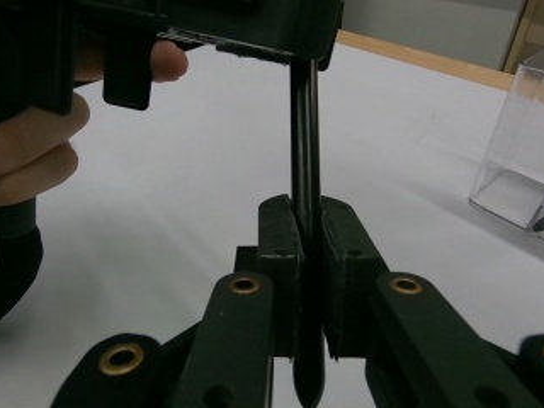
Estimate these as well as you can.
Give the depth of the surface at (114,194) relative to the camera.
0.299m
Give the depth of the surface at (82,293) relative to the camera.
0.229m
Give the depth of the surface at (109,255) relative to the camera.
0.250m
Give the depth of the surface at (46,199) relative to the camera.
0.299m
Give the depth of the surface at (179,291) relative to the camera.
0.225m
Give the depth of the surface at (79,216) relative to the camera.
0.281m
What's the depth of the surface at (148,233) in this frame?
0.264m
